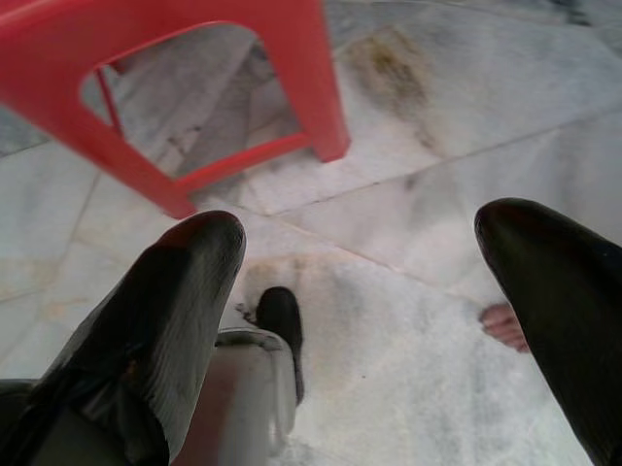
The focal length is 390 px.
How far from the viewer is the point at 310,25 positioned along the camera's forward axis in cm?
32.4

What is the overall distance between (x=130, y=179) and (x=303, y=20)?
0.290 m

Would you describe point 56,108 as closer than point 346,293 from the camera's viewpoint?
Yes

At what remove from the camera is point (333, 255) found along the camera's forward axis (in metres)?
0.650

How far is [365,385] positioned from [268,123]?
1.513 feet

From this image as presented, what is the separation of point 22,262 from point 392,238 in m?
0.635

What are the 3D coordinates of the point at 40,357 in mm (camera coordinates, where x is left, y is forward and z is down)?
(458, 666, 218)

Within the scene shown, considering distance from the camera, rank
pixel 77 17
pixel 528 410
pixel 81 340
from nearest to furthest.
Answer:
pixel 81 340, pixel 77 17, pixel 528 410

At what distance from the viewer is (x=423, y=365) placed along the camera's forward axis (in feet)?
2.054

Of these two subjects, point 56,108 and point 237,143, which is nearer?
point 56,108

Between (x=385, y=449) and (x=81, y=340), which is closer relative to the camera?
(x=81, y=340)

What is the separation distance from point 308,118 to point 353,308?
1.026 feet

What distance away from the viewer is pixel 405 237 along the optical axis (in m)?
0.646

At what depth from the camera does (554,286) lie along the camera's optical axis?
0.074m

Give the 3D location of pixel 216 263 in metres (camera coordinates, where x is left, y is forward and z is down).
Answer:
(0.021, 0.085, 0.007)

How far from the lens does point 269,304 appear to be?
24.86 inches

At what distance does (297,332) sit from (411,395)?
0.672ft

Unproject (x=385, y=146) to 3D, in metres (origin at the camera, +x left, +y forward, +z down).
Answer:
(-0.124, 0.662, -0.139)

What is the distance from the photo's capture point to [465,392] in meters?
0.619

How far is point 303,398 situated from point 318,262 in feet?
0.718

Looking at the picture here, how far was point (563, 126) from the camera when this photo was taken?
0.653 m

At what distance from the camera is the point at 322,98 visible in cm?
44.8

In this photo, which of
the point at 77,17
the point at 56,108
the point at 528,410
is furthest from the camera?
the point at 528,410
